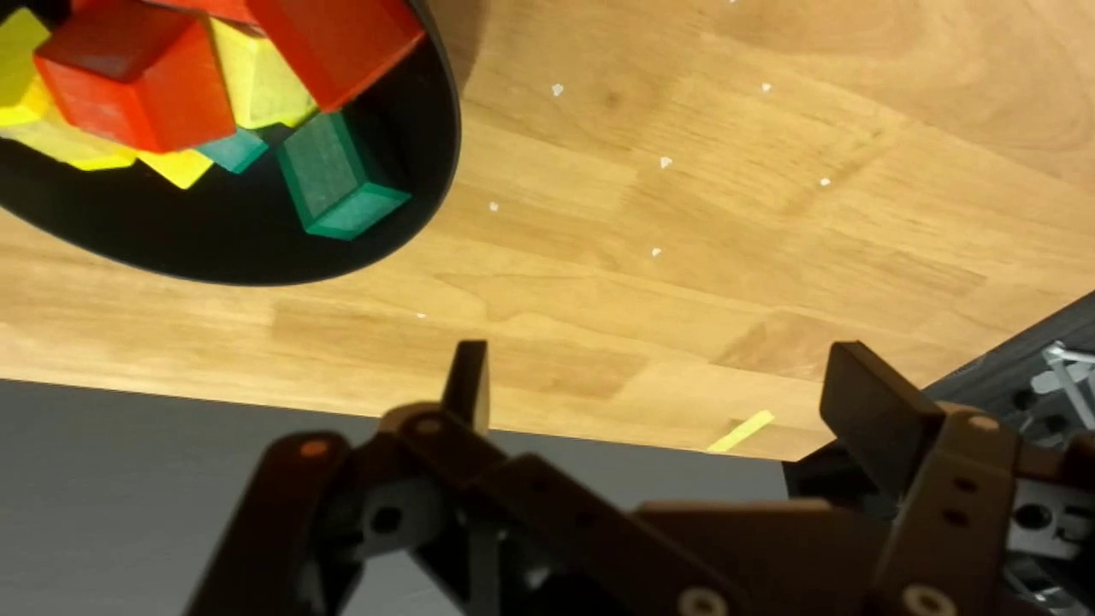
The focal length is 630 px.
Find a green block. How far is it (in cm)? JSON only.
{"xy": [344, 193], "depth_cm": 24.0}
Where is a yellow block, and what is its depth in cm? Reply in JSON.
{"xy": [268, 92], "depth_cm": 22.1}
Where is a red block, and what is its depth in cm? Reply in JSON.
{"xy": [127, 61], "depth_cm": 18.5}
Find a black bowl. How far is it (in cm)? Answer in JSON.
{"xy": [215, 232], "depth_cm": 25.4}
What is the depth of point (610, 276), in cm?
39.5
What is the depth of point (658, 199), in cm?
34.4
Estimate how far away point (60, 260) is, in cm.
33.0
